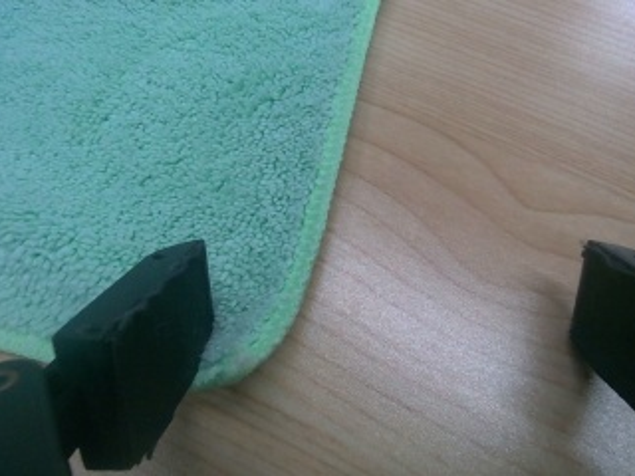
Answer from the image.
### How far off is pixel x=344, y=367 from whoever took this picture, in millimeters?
98 millimeters.

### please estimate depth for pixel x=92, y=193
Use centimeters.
10.6 centimeters.

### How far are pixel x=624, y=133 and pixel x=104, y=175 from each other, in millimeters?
141 millimeters.

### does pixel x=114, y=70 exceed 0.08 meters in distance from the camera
Yes.

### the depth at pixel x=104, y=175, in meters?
0.108 meters.

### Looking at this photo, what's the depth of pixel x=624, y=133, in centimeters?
11.7 centimeters.

